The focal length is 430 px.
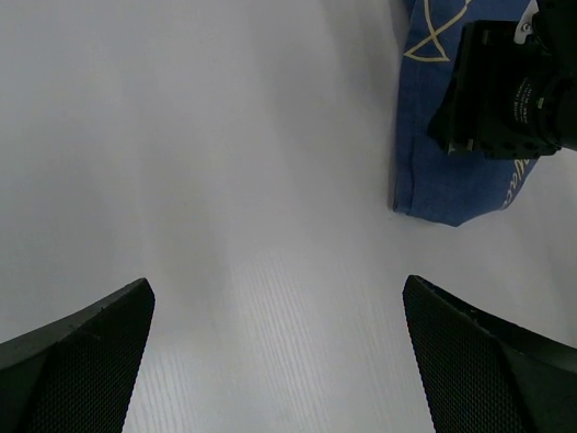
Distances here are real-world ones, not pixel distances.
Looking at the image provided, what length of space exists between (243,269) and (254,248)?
0.020 metres

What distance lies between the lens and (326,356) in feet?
1.171

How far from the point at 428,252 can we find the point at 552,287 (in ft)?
0.586

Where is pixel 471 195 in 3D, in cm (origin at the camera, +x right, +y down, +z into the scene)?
(18.0, -2.1, 42.1)

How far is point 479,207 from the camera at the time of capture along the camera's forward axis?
16.58 inches

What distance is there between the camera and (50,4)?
31.7 cm

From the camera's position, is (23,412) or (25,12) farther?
(25,12)

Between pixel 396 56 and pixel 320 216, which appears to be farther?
pixel 396 56

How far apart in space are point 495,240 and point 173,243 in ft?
1.101

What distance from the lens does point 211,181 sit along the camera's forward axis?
1.123 feet

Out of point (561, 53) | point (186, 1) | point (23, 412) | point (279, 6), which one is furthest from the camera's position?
point (279, 6)

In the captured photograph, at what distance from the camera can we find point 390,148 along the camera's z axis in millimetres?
416

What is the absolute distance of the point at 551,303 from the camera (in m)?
0.472

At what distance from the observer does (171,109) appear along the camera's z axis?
13.32 inches

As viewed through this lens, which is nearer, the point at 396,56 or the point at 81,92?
the point at 81,92

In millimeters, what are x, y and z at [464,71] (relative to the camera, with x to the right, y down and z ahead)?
(132, -109, 323)

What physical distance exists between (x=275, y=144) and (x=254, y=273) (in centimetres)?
11.3

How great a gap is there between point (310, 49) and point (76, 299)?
293 millimetres

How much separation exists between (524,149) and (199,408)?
1.040 ft

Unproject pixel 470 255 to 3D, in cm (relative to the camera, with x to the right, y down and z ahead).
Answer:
(18.6, 4.0, 43.5)

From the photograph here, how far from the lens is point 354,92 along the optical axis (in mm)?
409

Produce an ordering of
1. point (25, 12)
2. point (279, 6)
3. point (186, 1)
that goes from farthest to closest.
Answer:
point (279, 6), point (186, 1), point (25, 12)

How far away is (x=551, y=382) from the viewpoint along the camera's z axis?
68mm
